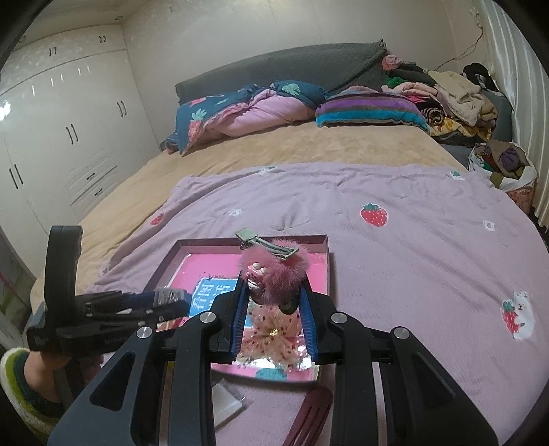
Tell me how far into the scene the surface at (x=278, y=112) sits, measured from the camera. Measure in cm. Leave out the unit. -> 111.3
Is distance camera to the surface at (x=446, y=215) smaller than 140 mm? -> No.
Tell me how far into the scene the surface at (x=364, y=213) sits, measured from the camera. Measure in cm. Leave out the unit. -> 39.9
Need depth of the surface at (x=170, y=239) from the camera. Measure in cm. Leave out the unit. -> 46.3
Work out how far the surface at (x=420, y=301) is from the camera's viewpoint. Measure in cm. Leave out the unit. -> 22.5
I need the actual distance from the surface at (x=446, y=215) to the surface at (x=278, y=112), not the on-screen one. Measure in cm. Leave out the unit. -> 106.7
